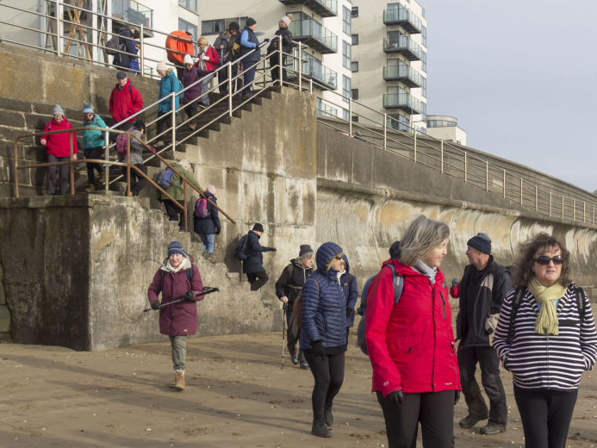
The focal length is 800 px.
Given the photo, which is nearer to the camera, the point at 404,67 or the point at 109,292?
the point at 109,292

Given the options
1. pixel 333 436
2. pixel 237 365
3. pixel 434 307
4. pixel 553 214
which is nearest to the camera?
pixel 434 307

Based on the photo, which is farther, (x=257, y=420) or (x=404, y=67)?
(x=404, y=67)

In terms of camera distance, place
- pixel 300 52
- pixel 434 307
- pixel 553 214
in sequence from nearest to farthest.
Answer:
pixel 434 307 < pixel 300 52 < pixel 553 214

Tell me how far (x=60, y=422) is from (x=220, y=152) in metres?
7.72

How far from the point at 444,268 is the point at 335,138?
20.0ft

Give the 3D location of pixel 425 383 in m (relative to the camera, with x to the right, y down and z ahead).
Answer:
(0.65, 0.81, 4.04)

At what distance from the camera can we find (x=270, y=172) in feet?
48.4

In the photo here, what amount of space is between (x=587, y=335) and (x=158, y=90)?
38.2 ft

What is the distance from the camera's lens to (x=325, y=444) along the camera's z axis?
605 centimetres

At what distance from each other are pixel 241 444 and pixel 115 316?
5081 millimetres

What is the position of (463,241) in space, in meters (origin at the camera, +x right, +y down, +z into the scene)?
(4.72, 0.51, 22.91)

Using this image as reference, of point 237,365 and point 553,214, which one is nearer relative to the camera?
point 237,365

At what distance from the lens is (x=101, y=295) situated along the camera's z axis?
10.4 meters

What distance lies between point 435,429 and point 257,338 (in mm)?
8773

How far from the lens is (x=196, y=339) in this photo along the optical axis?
12180 millimetres

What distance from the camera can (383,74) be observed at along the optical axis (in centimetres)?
6906

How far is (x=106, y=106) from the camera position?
44.9ft

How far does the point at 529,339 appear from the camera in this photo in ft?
14.5

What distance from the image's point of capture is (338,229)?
1756cm

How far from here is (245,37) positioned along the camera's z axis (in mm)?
15587

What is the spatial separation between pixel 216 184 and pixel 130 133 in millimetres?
2683

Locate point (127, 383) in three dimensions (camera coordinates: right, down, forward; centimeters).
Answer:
(-180, 167, 832)
